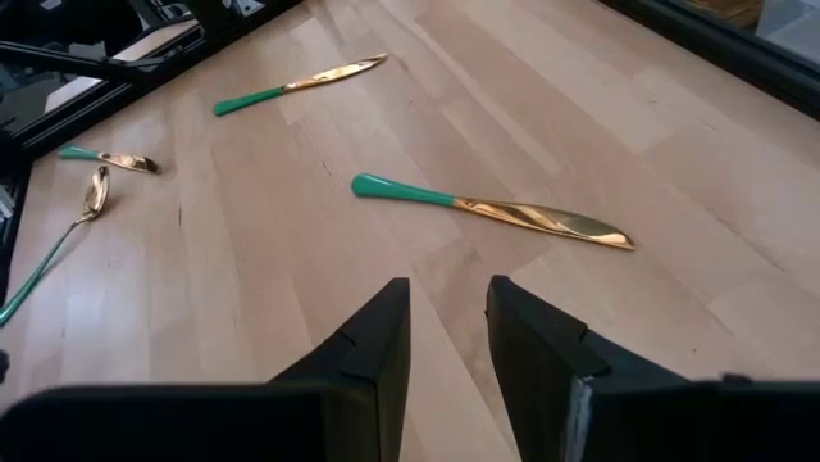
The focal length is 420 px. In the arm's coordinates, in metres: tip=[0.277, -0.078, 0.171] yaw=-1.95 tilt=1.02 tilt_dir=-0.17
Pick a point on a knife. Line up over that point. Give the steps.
Knife: pixel (493, 208)
Spot straight below the gripper: (522, 428)
Gap right in the image: about 0.004 m
Gap up in the image: about 0.152 m
Image right, in the arm's axes = (cos(yaw), sin(yaw)) = (cos(-1.95), sin(-1.95)) = (-0.370, -0.929)
Image up, in the arm's axes = (-sin(yaw), cos(yaw)) = (0.929, -0.370)
Move = gap right * image right + gap up * image up = 0.004 * (-0.370, -0.929) + 0.152 * (0.929, -0.370) = (0.140, -0.060) m
Goal = tip + move = (0.277, -0.078) + (0.140, -0.060) = (0.417, -0.138) m
Distance to move = sqrt(0.140^2 + (-0.060)^2) = 0.152 m
Lined up already (within 0.02 m)? 0.152 >= 0.02, so no
